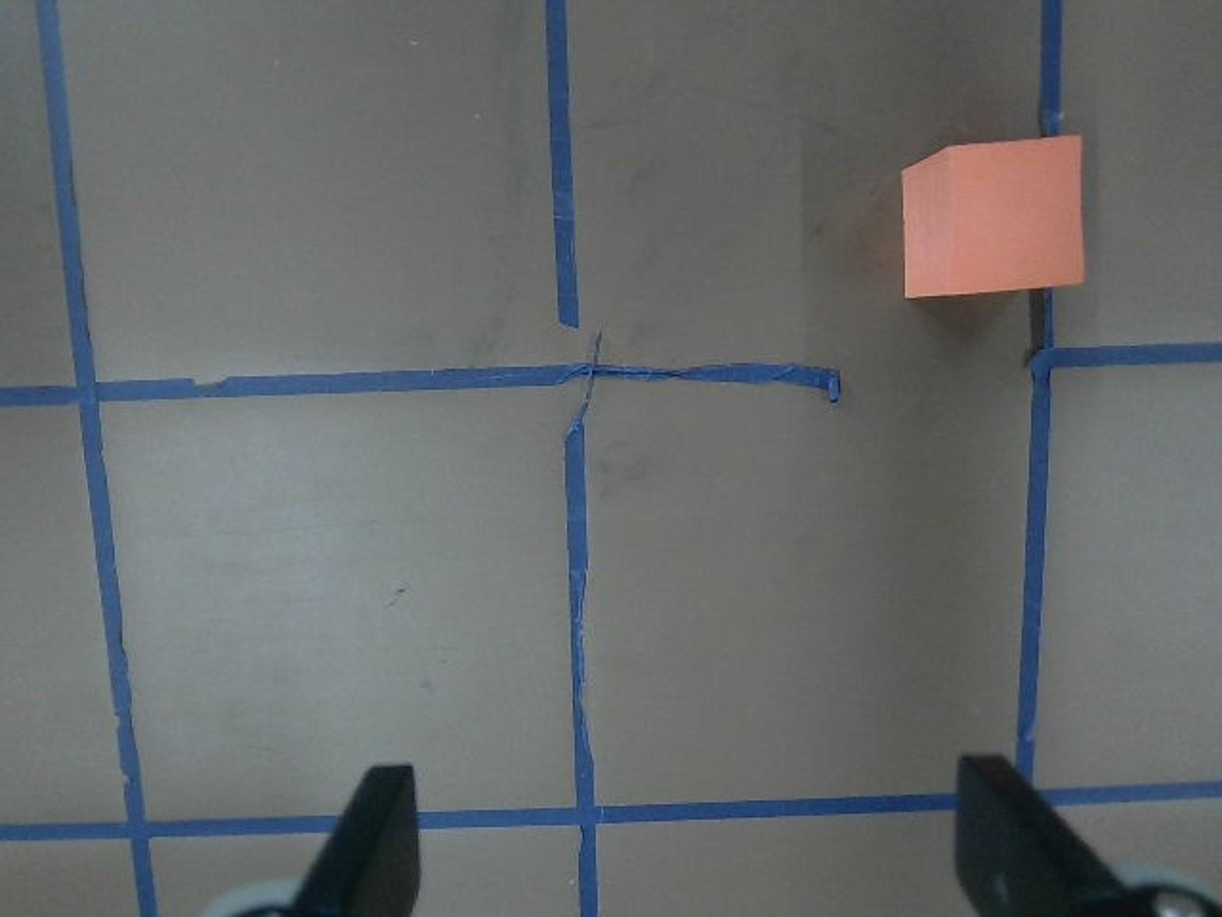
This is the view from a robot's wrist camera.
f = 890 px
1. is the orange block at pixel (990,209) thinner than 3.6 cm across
No.
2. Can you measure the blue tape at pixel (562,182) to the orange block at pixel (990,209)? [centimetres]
About 19.5 cm.
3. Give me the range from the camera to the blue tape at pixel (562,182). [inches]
About 16.9 in.
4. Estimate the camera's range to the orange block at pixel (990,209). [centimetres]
About 37.7 cm.
